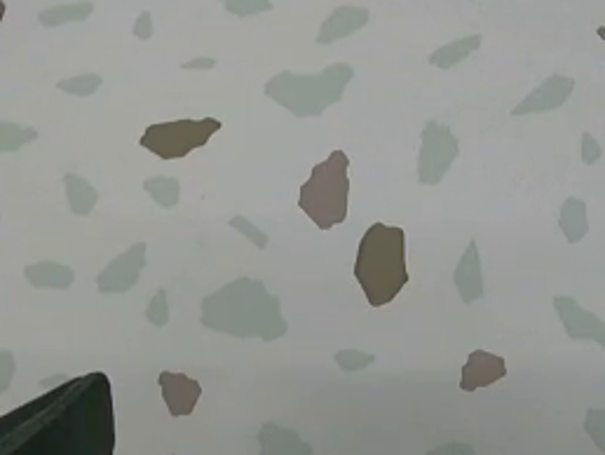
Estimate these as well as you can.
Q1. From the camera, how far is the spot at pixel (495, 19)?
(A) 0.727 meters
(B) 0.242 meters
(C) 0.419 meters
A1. (B) 0.242 meters

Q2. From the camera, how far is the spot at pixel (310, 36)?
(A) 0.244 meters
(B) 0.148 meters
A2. (A) 0.244 meters

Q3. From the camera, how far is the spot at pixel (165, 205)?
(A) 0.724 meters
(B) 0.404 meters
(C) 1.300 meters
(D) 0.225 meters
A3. (D) 0.225 meters

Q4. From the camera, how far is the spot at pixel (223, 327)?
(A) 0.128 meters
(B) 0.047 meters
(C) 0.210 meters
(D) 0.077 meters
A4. (C) 0.210 meters

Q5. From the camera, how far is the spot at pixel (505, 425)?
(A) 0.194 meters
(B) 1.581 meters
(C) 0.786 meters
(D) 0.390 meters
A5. (A) 0.194 meters

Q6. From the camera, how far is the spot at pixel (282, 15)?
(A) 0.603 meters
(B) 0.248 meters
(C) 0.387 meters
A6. (B) 0.248 meters

